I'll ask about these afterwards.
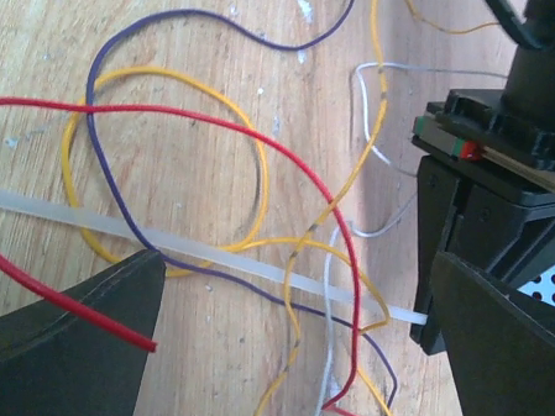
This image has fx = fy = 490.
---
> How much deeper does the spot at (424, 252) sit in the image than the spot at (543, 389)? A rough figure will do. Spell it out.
one hundred twenty-one millimetres
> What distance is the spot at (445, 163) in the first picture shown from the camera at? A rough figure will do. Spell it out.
one hundred eighty-three millimetres
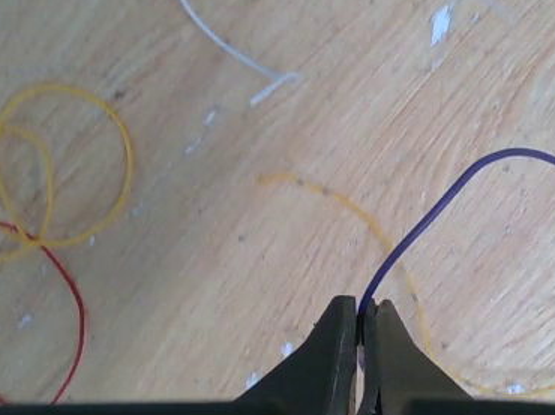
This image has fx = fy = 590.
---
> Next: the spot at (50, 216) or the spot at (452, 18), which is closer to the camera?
the spot at (452, 18)
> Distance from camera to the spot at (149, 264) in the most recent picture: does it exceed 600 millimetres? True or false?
false
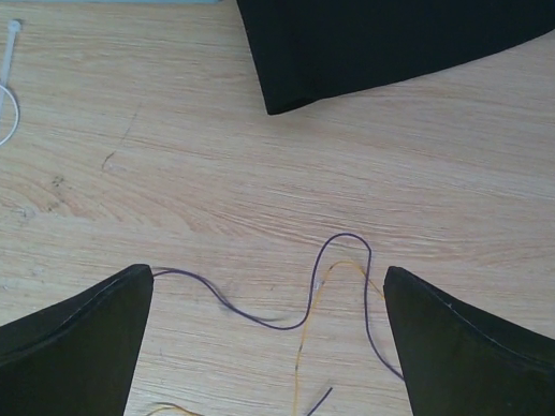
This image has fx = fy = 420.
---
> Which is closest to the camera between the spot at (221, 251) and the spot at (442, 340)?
the spot at (442, 340)
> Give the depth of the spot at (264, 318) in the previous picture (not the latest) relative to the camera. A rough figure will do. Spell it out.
two hundred seventy-one millimetres
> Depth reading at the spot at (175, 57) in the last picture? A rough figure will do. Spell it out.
three hundred forty-five millimetres
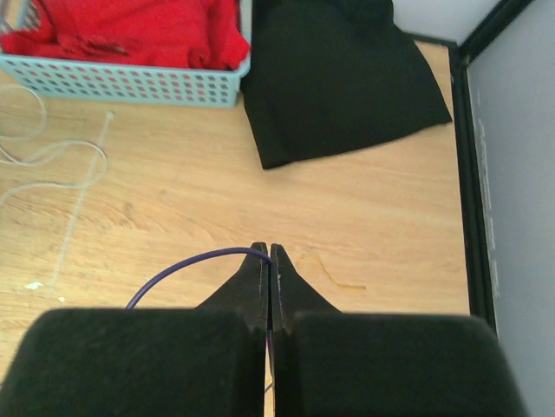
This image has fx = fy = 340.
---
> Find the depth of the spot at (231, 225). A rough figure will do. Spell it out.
four hundred twenty-seven millimetres
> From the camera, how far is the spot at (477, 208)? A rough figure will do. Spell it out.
five hundred twenty-nine millimetres
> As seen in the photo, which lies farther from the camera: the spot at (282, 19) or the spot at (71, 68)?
the spot at (282, 19)
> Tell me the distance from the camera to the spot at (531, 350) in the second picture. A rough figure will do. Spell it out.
two hundred fifty-two millimetres
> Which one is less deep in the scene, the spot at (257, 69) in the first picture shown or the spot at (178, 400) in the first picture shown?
the spot at (178, 400) in the first picture shown
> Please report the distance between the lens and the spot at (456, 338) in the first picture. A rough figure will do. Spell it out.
one hundred twenty-six millimetres
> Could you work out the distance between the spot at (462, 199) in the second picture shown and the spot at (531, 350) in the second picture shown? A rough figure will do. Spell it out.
seventy-seven millimetres
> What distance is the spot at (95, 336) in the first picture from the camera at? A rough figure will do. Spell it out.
one hundred six millimetres
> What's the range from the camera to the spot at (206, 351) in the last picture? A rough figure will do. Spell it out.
thirty-eight millimetres
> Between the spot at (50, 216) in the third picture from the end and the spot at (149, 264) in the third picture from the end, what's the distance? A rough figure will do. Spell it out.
fifty millimetres
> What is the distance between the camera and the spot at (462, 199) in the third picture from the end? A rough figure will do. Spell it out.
two hundred fifty millimetres
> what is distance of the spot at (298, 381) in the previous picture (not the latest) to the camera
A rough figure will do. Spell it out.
three hundred twenty-one millimetres
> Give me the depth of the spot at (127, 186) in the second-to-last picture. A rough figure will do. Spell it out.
three hundred thirty-three millimetres
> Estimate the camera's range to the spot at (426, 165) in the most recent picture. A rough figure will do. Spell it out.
four hundred ninety-one millimetres
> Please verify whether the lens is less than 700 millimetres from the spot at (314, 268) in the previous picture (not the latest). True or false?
true
